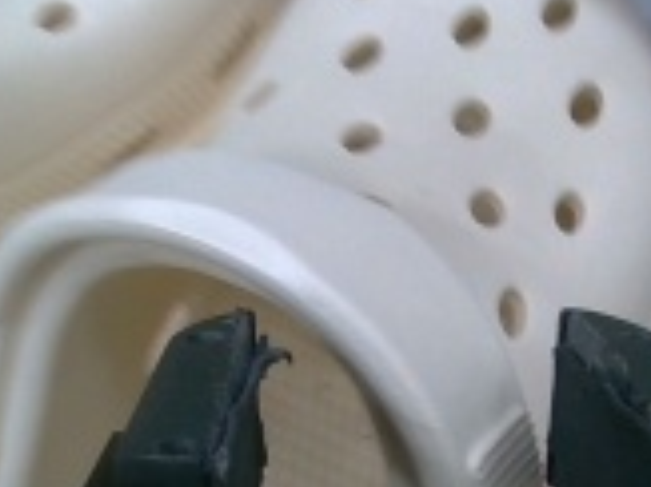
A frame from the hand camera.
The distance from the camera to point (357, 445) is 0.196 metres.
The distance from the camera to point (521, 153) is 0.154 metres.
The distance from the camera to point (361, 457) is 0.194 metres.
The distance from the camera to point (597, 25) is 0.166 metres.
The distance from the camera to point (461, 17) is 0.169 metres.
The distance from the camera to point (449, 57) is 0.164 metres.
